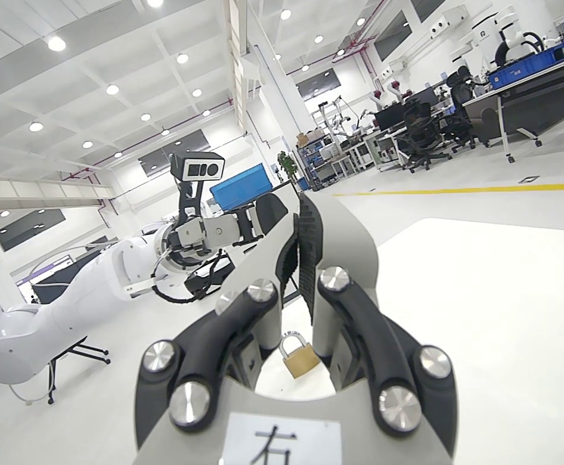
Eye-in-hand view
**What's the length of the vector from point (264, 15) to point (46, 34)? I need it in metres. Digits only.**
3.237

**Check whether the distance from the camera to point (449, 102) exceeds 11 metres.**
No.

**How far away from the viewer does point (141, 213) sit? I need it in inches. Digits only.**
251.6

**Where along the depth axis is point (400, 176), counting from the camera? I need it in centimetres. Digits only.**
467.4

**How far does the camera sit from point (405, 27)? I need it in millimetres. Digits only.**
5930

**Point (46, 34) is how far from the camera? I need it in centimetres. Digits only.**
284.7

